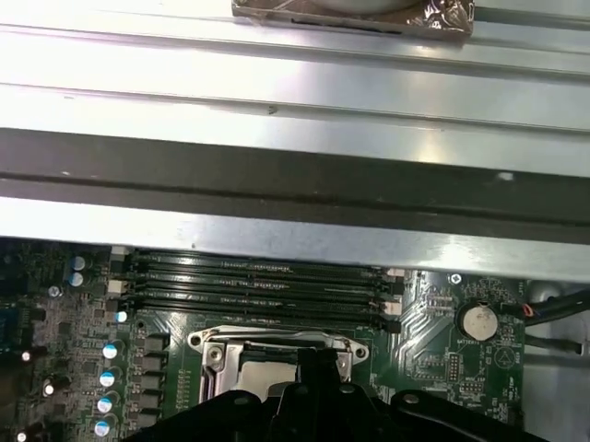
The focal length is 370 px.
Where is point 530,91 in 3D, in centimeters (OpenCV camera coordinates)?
(16.2, -9.1, 24.6)

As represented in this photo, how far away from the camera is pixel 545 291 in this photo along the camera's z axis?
22.7 cm

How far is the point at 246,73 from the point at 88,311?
177 mm

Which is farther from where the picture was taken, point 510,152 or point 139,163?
point 510,152

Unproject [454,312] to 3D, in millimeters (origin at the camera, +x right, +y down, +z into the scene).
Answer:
(93, 51, 211)

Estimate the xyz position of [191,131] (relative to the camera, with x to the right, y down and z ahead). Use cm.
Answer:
(-6.8, -6.3, 24.3)

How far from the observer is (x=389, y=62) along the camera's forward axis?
0.806ft

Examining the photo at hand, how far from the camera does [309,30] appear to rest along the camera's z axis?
0.798 ft

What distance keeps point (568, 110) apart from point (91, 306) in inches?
12.91

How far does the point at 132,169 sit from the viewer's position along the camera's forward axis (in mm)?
61

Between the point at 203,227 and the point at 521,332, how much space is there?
22.0 centimetres

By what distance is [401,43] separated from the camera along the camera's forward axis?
0.244 metres

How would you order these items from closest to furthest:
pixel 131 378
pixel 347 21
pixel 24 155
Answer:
pixel 24 155 < pixel 131 378 < pixel 347 21

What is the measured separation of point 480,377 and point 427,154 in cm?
14.3

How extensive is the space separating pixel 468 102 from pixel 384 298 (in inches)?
5.85

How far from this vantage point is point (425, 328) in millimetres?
210

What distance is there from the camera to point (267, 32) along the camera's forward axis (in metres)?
0.242

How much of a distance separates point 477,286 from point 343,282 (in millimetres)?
79

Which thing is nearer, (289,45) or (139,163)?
(139,163)

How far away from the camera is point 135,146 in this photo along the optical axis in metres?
0.062

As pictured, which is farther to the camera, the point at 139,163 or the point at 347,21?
the point at 347,21

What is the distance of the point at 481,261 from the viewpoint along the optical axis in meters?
0.063

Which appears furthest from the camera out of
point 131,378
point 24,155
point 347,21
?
point 347,21
